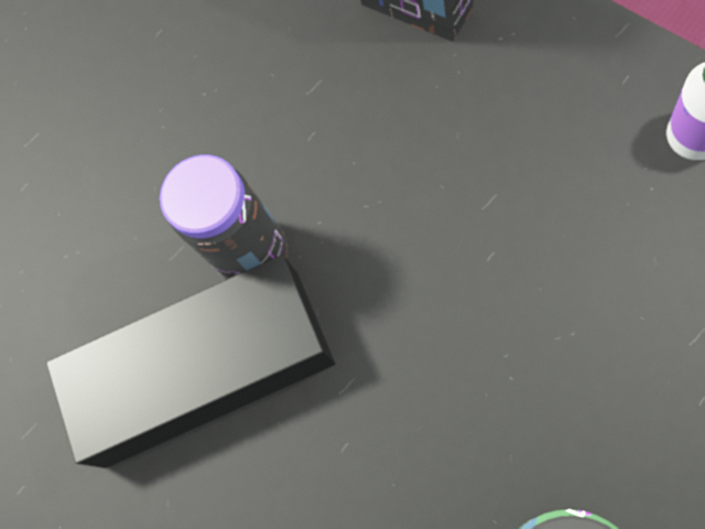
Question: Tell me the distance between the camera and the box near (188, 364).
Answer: 619 millimetres.

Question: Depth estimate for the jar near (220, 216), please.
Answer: 560 millimetres.

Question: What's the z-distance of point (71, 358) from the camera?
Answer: 636 millimetres.

